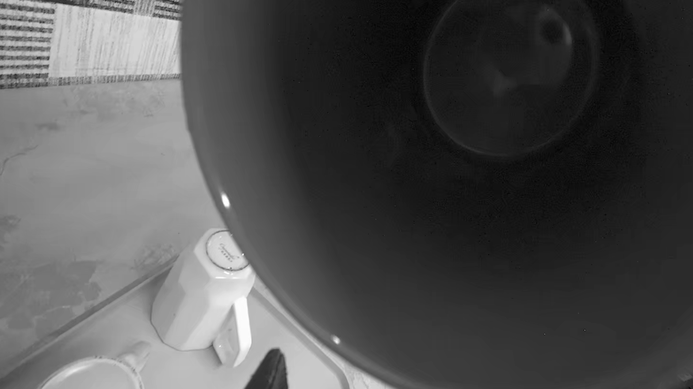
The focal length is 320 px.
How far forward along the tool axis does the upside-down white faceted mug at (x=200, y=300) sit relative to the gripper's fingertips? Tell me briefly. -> Roughly 16.1 cm ahead of the tips.
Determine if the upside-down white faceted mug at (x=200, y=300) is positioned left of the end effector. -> yes
